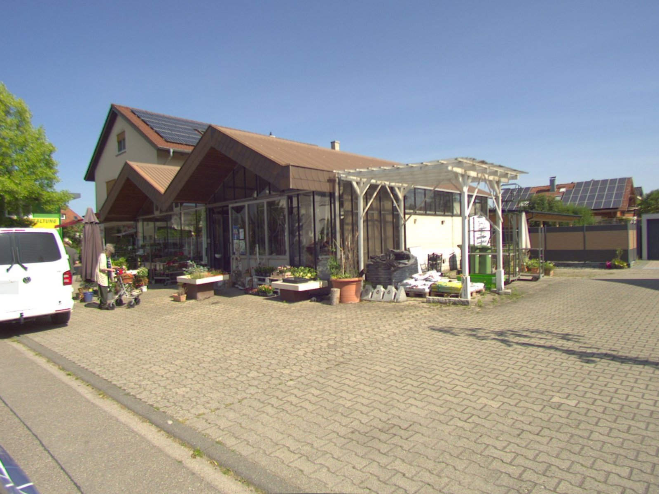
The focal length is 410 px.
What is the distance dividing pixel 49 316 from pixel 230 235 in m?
8.19

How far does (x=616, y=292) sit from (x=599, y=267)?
517 inches

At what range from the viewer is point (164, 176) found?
15673 millimetres

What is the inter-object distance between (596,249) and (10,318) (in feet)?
77.6

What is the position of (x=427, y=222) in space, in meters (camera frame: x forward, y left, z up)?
(13.41, -3.17, 0.78)

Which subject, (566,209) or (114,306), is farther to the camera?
(566,209)

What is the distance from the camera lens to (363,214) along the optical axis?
406 inches

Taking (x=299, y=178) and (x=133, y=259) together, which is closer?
(x=299, y=178)

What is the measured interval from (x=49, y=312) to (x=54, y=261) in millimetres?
949

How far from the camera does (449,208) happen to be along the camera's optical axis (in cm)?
1468

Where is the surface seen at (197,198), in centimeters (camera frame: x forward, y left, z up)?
(1387, 451, 161)

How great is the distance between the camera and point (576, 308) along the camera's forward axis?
778 centimetres

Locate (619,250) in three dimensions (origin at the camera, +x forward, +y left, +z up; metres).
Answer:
(20.33, -14.00, -0.17)

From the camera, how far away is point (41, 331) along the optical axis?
7.81 metres

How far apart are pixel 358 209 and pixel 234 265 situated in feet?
13.8

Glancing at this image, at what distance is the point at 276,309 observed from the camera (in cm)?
910

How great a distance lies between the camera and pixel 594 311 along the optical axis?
7513mm

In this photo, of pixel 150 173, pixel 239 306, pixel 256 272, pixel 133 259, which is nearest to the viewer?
pixel 239 306

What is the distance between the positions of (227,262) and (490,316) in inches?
406

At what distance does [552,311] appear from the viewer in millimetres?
7741

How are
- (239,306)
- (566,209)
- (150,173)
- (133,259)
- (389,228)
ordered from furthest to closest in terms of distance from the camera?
(566,209) > (133,259) > (150,173) > (389,228) > (239,306)

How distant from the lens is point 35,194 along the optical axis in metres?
25.8

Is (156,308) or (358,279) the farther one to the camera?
(156,308)
